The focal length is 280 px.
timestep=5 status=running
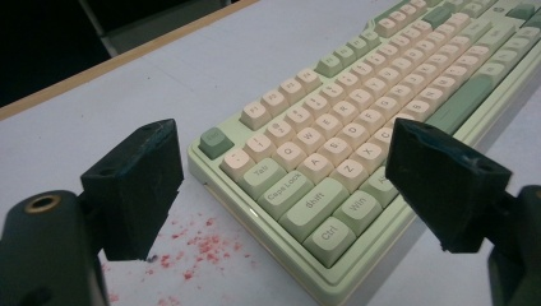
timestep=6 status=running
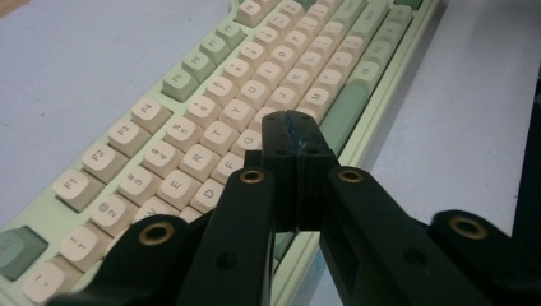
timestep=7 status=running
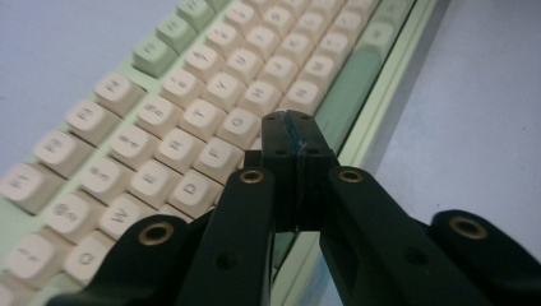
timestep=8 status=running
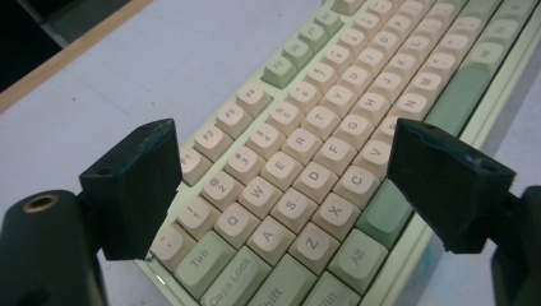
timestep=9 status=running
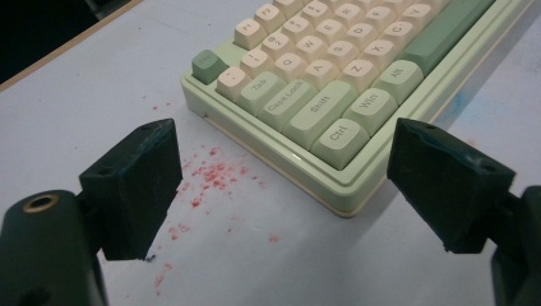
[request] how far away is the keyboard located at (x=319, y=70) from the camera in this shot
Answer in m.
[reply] roughly 0.152 meters
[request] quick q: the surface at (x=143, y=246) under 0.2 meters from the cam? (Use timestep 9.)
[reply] yes
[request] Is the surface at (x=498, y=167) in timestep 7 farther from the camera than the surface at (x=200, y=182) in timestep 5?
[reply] no
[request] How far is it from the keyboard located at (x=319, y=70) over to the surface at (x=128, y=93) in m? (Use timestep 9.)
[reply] roughly 0.186 meters
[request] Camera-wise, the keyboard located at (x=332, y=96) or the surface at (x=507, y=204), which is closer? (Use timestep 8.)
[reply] the surface at (x=507, y=204)
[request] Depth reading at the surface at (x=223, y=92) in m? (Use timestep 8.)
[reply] roughly 0.240 meters
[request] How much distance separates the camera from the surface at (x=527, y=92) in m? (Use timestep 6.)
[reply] roughly 0.197 meters
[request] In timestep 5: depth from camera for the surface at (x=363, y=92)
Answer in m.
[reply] roughly 0.213 meters
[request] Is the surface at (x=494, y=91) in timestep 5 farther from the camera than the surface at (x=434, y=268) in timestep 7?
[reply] yes
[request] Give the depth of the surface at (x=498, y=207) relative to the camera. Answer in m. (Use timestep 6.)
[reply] roughly 0.157 meters
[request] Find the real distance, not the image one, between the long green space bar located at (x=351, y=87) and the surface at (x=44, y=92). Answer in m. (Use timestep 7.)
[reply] roughly 0.207 meters
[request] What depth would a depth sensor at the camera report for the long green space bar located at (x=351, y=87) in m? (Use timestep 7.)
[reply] roughly 0.136 meters
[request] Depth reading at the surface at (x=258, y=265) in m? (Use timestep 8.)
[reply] roughly 0.124 meters
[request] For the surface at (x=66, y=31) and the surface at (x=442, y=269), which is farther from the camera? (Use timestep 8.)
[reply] the surface at (x=66, y=31)
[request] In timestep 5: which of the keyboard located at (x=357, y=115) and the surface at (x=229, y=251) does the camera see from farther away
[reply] the keyboard located at (x=357, y=115)
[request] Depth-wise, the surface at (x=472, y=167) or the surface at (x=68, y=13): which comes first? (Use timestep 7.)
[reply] the surface at (x=472, y=167)
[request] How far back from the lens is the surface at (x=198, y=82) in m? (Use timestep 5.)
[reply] roughly 0.326 meters
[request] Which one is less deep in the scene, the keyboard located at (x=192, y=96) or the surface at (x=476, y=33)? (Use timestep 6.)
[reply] the keyboard located at (x=192, y=96)
